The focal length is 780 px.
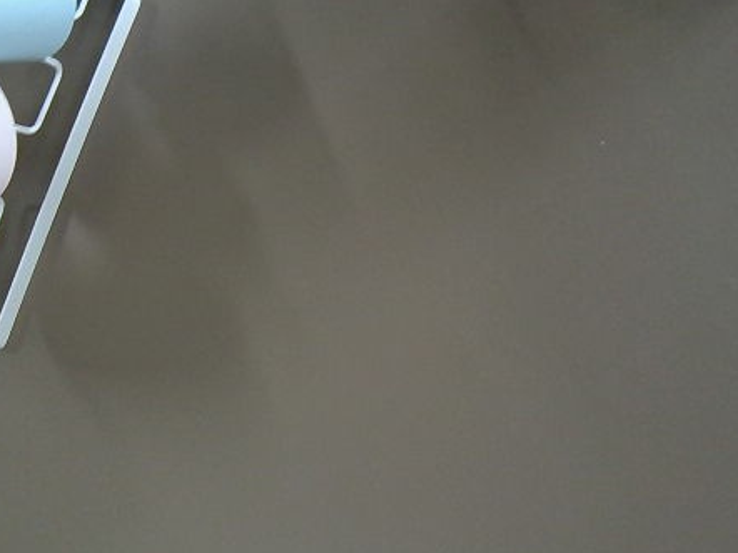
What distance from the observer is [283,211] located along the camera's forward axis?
408mm

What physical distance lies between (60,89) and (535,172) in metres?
0.265

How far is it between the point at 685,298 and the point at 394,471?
6.48 inches

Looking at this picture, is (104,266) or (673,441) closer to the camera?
(673,441)

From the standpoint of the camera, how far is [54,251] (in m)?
0.419

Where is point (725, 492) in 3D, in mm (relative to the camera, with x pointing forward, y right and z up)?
(373, 166, -100)

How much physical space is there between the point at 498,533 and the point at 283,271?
0.549ft

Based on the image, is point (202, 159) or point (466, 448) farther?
point (202, 159)

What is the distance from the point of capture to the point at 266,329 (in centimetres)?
40.3

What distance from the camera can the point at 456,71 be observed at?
16.00 inches

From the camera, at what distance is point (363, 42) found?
413 mm

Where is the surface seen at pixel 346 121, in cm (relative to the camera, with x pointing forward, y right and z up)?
(41.0, -1.2, 8.2)

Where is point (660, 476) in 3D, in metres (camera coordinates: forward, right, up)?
(0.376, 0.137, -0.094)

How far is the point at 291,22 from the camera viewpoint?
0.418m

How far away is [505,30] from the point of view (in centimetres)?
40.6

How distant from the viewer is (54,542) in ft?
1.323

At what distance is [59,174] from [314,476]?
21.5 centimetres

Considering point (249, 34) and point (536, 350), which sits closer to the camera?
point (536, 350)

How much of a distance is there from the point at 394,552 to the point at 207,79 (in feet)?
0.871

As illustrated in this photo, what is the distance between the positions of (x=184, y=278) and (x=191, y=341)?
0.034 meters

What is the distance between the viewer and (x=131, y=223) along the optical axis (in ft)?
1.365
